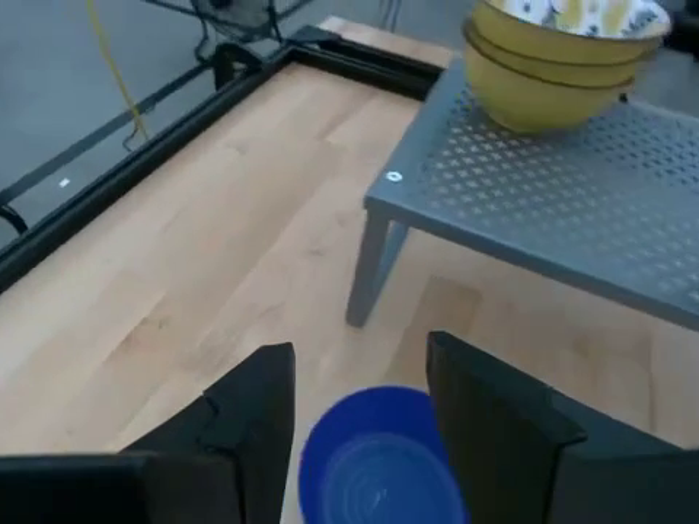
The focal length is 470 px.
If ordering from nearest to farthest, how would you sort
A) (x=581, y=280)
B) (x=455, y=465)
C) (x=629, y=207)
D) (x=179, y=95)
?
1. (x=455, y=465)
2. (x=581, y=280)
3. (x=629, y=207)
4. (x=179, y=95)

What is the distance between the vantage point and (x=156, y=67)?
234.2 cm

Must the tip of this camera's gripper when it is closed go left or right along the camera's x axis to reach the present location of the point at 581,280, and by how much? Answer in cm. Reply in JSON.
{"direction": "right", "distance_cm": 12.5}

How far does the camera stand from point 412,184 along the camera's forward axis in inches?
11.62

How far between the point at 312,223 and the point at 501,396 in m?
0.393

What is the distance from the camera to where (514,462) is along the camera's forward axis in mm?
69

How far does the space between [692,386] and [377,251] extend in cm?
28.1

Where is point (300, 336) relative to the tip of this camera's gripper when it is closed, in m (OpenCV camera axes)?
(-0.041, 0.039, 0.261)

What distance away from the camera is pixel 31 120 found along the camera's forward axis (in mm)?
1924

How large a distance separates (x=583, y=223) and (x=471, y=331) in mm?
138

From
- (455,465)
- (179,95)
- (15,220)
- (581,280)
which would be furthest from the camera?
(179,95)

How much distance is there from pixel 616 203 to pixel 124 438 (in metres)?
0.352

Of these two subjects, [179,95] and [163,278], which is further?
[179,95]

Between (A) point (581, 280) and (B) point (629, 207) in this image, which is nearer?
(A) point (581, 280)

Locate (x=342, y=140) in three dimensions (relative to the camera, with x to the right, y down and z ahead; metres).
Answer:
(-0.009, -0.143, 0.559)

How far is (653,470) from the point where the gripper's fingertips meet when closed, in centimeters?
7.0

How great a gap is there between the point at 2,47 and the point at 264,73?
99.78 inches

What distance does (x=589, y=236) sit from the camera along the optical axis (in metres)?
0.284

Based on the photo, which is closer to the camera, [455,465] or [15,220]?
[455,465]

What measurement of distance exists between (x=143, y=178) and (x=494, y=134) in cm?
33.6

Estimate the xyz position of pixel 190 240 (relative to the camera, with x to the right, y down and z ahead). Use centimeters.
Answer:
(-14.7, -1.9, 42.2)

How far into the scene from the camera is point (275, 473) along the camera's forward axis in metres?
0.081

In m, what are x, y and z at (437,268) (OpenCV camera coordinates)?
(0.080, 0.006, 0.440)

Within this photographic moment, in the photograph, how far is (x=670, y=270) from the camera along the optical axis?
0.899 feet

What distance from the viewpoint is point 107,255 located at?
0.397m

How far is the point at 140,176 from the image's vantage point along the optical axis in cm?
46.4

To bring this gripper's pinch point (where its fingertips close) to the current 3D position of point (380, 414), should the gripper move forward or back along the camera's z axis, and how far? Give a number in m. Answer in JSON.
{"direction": "forward", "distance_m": 0.205}
